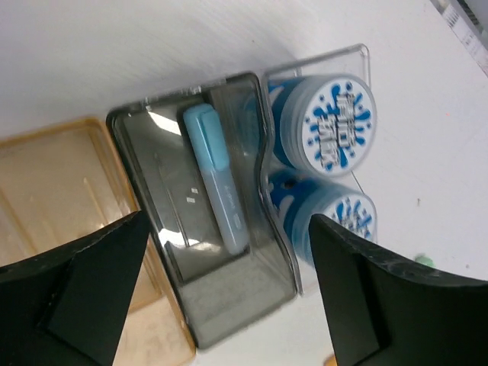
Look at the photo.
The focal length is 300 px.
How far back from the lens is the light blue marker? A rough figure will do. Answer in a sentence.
It's about 20 cm away.
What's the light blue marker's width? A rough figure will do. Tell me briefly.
Around 2 cm across.
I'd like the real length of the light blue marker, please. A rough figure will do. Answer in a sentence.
It's about 12 cm long.
